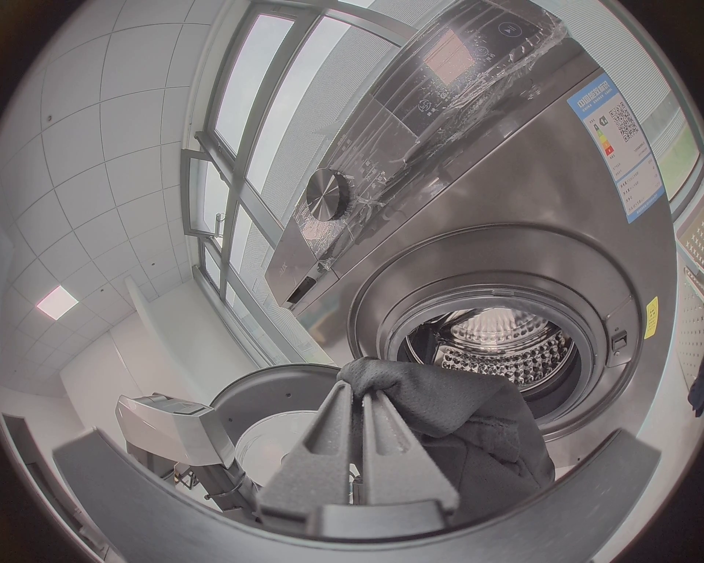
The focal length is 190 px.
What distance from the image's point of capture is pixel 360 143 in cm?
16.0

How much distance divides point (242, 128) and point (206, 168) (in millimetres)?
823

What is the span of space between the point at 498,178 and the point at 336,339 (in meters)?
0.349

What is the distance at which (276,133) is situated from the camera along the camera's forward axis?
3.507 ft

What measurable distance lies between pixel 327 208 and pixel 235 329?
3.874 meters

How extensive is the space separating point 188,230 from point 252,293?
1.341 m

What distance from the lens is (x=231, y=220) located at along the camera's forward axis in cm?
179.0

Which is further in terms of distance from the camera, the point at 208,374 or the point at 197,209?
the point at 208,374

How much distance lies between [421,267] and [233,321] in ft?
13.000

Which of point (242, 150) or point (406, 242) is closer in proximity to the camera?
point (406, 242)

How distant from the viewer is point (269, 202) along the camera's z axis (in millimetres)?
1435

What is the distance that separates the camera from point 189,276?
3.231 meters

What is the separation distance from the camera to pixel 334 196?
7.35 inches

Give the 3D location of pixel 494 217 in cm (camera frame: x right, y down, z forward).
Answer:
(11.7, -5.3, 13.2)

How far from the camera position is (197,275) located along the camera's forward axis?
3.181 m

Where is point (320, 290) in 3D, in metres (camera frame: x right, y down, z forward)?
(-0.053, 0.015, 0.305)

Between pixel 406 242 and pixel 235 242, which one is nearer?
pixel 406 242

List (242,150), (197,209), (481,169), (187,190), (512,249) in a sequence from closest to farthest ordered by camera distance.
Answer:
(481,169), (512,249), (242,150), (187,190), (197,209)

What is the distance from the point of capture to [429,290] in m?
0.211

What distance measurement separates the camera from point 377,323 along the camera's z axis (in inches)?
11.37

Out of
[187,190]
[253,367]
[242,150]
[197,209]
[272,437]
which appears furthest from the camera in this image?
[253,367]

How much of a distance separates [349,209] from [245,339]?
382.6 centimetres

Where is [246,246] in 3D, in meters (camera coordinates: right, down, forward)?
(-1.183, -0.387, 1.933)
